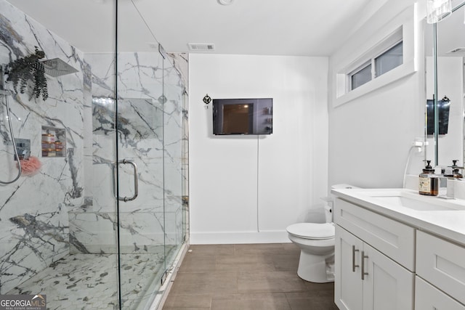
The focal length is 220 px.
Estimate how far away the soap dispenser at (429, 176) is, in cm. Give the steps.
Endpoints: (429, 160), (428, 195)
Actual size ≈ 21.4 cm
Size in the image = √((429 - 428)² + (195 - 160)²) = 35 px
Distance = focal length · actual size / size in the image = 220 · 21.4 / 35 = 134.5 cm
